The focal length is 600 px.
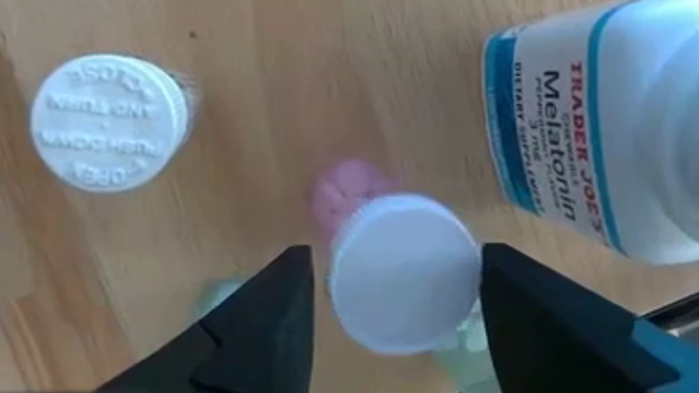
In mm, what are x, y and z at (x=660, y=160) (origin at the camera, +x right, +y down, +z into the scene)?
(48, -6, 91)

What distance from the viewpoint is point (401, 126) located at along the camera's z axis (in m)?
0.158

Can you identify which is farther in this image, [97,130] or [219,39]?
[219,39]

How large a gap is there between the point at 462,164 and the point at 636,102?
0.070 meters

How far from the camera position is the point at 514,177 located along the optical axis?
14.9cm

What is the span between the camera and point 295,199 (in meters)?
0.156

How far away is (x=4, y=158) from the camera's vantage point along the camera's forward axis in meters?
0.277

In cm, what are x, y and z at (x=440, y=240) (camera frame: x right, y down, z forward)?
(1.5, 0.7, 10.0)

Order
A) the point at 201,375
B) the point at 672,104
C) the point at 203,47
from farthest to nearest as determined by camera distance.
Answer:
the point at 203,47
the point at 672,104
the point at 201,375

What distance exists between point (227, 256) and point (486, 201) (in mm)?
72

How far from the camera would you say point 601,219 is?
115 mm

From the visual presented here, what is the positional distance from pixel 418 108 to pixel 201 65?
56mm

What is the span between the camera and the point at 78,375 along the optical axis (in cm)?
30.4

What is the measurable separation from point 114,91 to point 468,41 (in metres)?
0.106

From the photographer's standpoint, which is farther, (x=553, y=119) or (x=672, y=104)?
(x=553, y=119)

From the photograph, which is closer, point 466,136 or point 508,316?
point 508,316

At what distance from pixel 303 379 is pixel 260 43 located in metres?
0.088

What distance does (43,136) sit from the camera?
7.5 cm

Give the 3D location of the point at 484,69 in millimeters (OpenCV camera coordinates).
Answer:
(35, -33, 154)

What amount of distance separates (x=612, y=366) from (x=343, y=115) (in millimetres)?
102

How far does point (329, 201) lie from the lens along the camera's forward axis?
0.152m

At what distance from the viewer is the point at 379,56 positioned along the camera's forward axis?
15.3 centimetres

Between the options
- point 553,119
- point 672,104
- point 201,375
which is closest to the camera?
point 201,375
